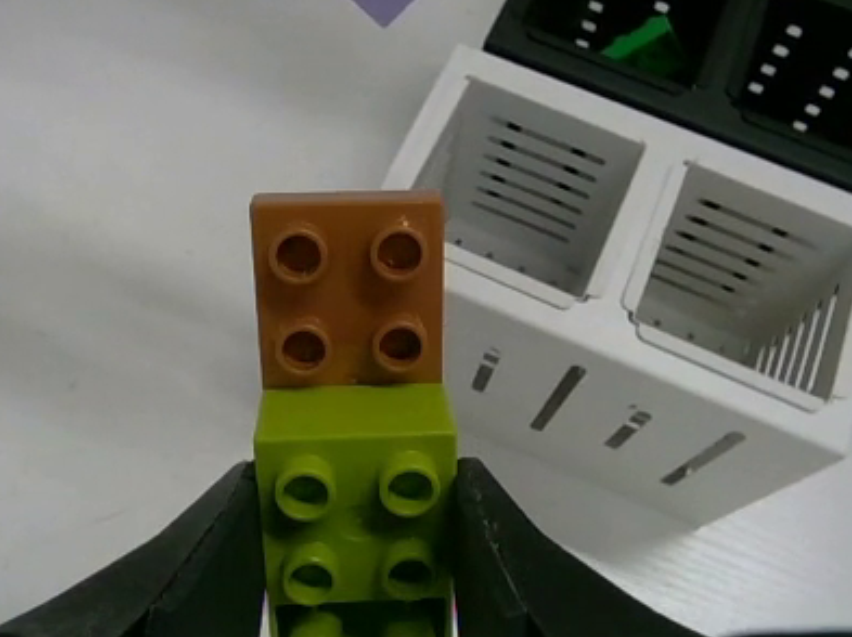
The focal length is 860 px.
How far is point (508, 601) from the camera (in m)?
0.086
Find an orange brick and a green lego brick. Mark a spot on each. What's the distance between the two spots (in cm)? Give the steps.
Orange brick: at (347, 263), depth ≈ 14.0 cm
Green lego brick: at (356, 460), depth ≈ 13.3 cm
Difference across the image ≈ 3.1 cm
Depth difference = 14.0 - 13.3 = 0.7 cm
Straight-line distance = sqrt(difference across the image^2 + depth difference^2) = sqrt(3.1^2 + 0.7^2) = 3.2 cm
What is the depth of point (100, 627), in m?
0.079
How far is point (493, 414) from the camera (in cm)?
38.8
